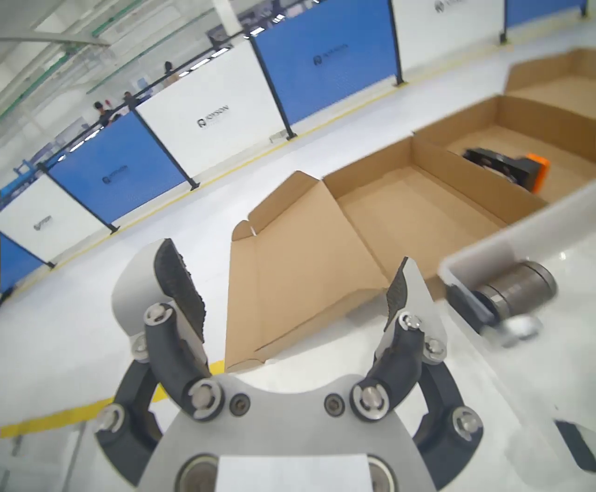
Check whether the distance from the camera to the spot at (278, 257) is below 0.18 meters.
nope

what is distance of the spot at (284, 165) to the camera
2.3 meters

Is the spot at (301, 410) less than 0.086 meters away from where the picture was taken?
yep

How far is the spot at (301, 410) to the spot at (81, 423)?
1.9 meters

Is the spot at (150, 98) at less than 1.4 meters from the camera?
nope

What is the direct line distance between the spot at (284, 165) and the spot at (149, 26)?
2.7 meters

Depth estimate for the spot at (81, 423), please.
1.2 meters

